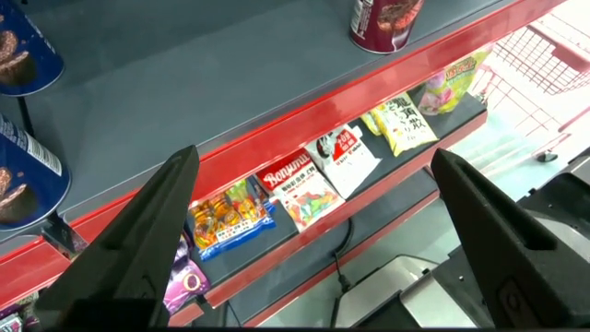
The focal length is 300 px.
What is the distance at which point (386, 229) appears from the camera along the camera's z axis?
112.7 cm

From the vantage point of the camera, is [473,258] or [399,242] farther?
[399,242]

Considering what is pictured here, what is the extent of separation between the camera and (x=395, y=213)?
1132 mm

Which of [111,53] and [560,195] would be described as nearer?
[111,53]

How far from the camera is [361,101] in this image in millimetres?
317

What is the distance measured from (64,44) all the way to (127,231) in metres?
0.368

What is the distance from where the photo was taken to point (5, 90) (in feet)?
0.959

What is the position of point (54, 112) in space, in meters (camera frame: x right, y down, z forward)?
(-0.230, -0.056, 0.284)

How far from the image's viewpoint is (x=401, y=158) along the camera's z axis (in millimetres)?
758

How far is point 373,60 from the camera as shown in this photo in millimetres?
315

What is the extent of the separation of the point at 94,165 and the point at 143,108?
0.226ft

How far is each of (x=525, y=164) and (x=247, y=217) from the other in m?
1.316

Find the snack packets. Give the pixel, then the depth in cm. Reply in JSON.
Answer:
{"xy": [304, 184], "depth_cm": 67.7}

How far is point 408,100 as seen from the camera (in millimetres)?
822

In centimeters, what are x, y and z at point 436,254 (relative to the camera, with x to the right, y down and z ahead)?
(54.7, 32.7, 116.3)

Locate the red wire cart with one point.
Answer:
[544, 55]

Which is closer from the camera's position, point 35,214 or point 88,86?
point 35,214

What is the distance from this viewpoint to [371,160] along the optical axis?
73.5cm

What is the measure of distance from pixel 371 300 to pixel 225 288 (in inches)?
18.27
